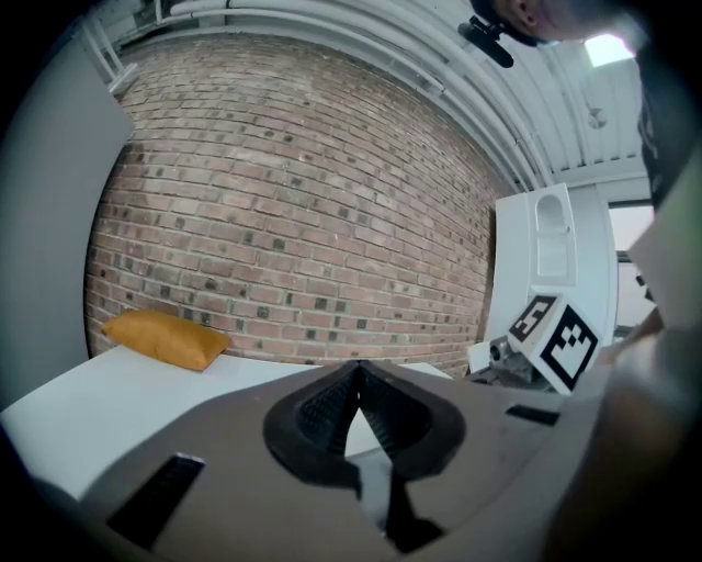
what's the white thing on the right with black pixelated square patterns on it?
It's a box or cube with fiducial markers on its faces.
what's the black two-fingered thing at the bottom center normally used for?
It's a gripper, used for grasping and picking up objects.
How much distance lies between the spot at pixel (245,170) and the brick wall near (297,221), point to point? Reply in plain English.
Taking depth into account, the spot at pixel (245,170) and the brick wall near (297,221) are 10.8 inches apart.
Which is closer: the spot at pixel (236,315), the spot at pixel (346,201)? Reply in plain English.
Of the spot at pixel (236,315) and the spot at pixel (346,201), nearest the camera position is the spot at pixel (236,315).
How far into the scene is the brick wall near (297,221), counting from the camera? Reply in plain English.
The brick wall near (297,221) has a depth from the camera of 21.4 inches.
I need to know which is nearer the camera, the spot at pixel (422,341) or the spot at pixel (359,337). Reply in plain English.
Of the two, the spot at pixel (422,341) and the spot at pixel (359,337), the one nearest the camera is the spot at pixel (359,337).
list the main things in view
brick wall, orange cushion-like item, white surface, cube with black-and-white markers, ceiling pipes, gripper, part of a person
